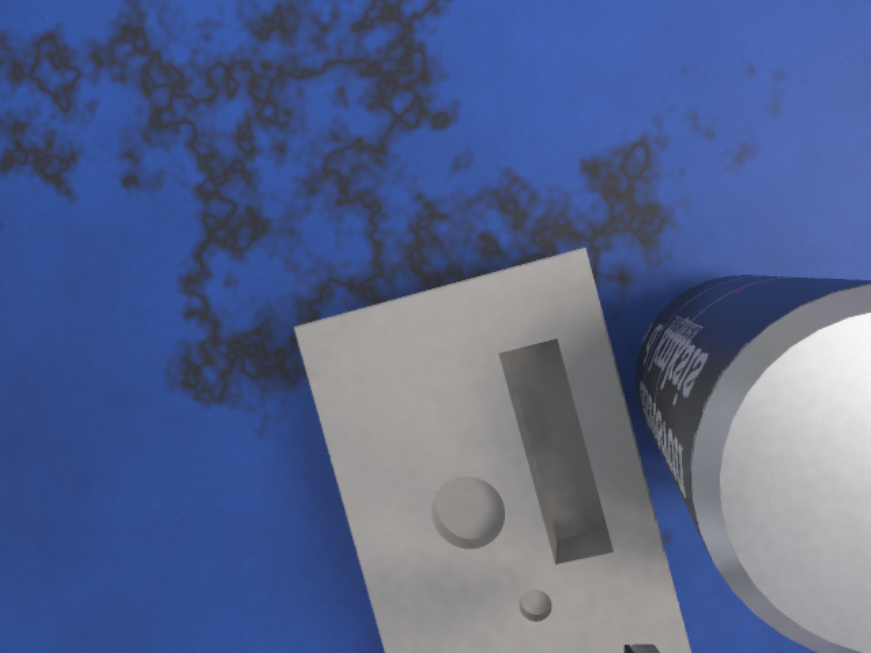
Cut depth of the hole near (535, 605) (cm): 0.4
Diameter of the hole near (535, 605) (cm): 0.9
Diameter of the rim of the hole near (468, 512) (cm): 2.0
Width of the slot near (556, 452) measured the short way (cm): 1.6
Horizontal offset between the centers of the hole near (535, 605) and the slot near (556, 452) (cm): 4.2
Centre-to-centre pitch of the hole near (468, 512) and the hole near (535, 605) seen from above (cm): 3.0
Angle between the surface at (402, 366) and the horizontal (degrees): 0
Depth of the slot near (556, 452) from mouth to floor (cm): 1.8
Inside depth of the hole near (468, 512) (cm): 0.7
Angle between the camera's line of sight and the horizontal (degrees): 78
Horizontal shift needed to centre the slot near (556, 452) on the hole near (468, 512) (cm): 2.9
